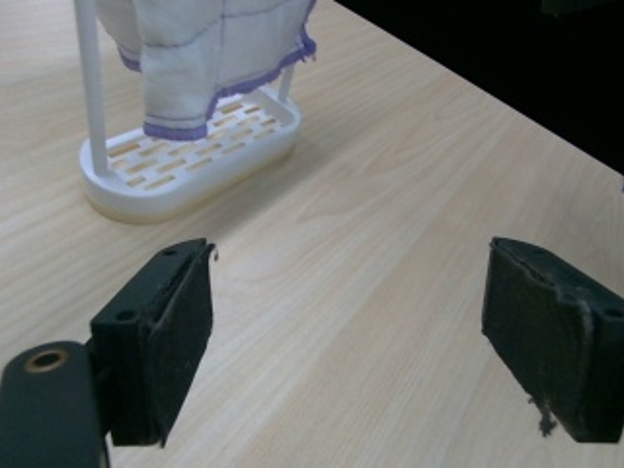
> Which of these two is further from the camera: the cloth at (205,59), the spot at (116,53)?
The spot at (116,53)
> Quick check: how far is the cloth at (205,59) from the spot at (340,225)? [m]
0.147 meters
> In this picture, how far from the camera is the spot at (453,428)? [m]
0.226 meters
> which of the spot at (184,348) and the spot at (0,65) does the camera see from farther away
The spot at (0,65)
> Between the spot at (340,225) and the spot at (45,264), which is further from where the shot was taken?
The spot at (340,225)
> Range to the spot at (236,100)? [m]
0.343 meters
